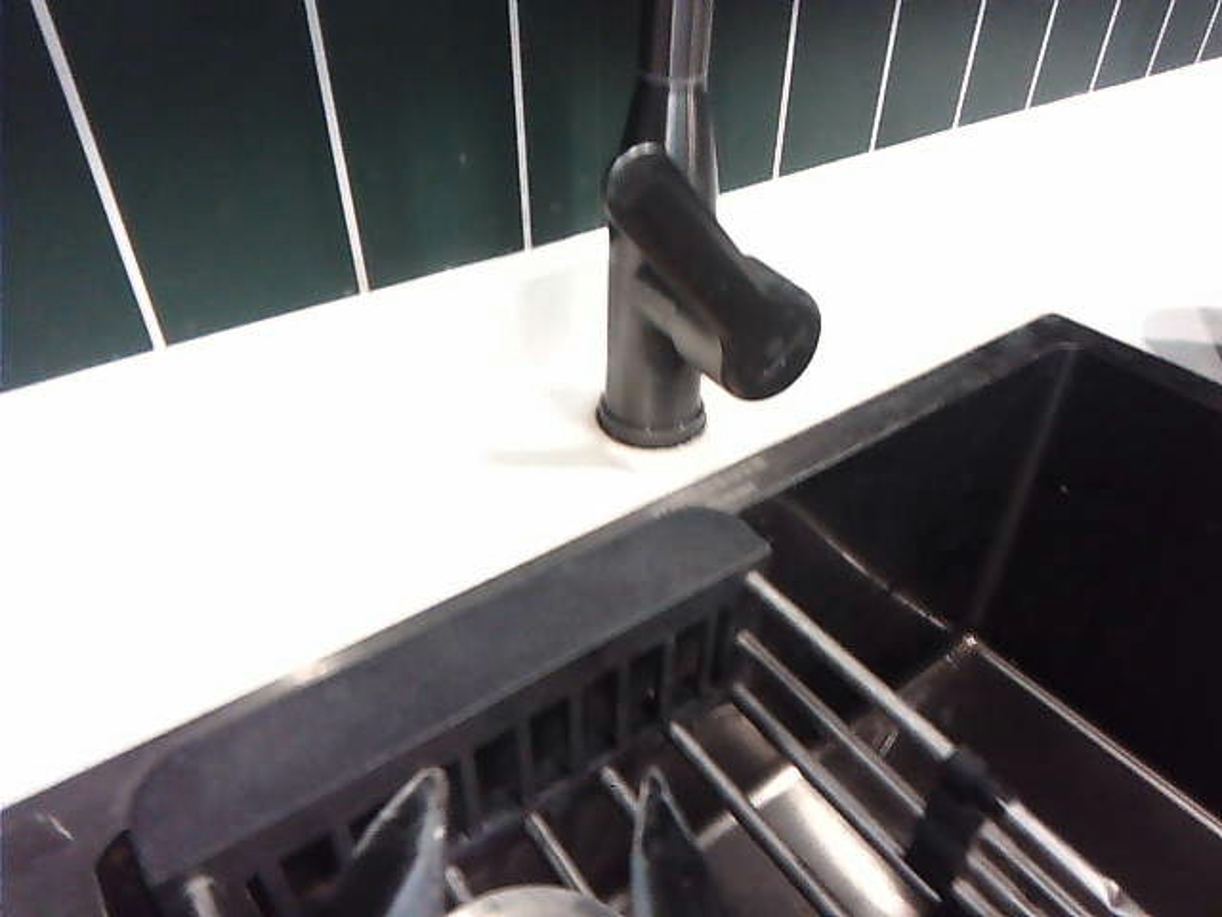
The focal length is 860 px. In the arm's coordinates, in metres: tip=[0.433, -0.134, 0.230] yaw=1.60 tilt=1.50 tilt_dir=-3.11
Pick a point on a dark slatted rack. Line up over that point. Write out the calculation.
Dark slatted rack: at (457, 669)
Where the gripper would land: below the picture
Error right in the picture ≈ -0.050 m
Error up in the picture ≈ 0.129 m
Picture right, in the arm's axes = (cos(yaw), sin(yaw)) = (cos(1.60), sin(1.60)) = (-0.029, 1.000)
Picture up, in the arm's axes = (-sin(yaw), cos(yaw)) = (-1.000, -0.029)
Move = error right × picture right + error up × picture up = -0.050 × (-0.029, 1.000) + 0.129 × (-1.000, -0.029) = (-0.128, -0.054) m
New position = tip + move = (0.433, -0.134) + (-0.128, -0.054) = (0.305, -0.188) m
Distance to move = √((-0.128)² + (-0.054)²) = 0.139 m
Lined up before moving (within 0.02 m)? 0.139 ≥ 0.02, so no
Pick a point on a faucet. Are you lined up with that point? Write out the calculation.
Faucet: at (669, 323)
Where the gripper would land: below the picture
Error right in the picture ≈ 0.020 m
Error up in the picture ≈ 0.230 m
Picture right, in the arm's axes = (cos(yaw), sin(yaw)) = (cos(1.60), sin(1.60)) = (-0.029, 1.000)
Picture up, in the arm's axes = (-sin(yaw), cos(yaw)) = (-1.000, -0.029)
Move = error right × picture right + error up × picture up = 0.020 × (-0.029, 1.000) + 0.230 × (-1.000, -0.029) = (-0.231, 0.013) m
New position = tip + move = (0.433, -0.134) + (-0.231, 0.013) = (0.202, -0.121) m
Distance to move = √((-0.231)² + 0.013²) = 0.231 m
Lined up (within 0.02 m)? 0.231 ≥ 0.02, so no
